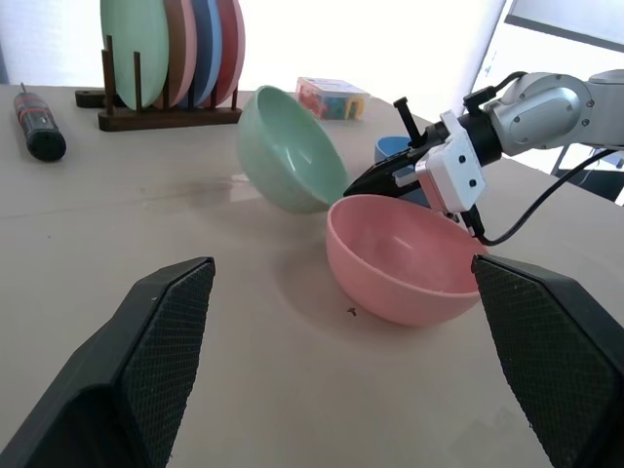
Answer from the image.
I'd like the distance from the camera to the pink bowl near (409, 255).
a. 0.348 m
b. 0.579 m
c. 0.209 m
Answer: a. 0.348 m
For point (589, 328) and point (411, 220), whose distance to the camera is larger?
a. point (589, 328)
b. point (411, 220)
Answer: b. point (411, 220)
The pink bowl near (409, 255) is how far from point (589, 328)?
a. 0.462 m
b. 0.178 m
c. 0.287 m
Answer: c. 0.287 m
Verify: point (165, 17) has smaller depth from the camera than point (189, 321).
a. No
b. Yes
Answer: a. No
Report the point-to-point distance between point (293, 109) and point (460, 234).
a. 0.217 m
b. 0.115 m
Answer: a. 0.217 m
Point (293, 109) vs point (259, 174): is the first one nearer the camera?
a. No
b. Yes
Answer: a. No
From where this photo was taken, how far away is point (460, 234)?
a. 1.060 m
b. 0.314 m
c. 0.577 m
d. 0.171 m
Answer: b. 0.314 m
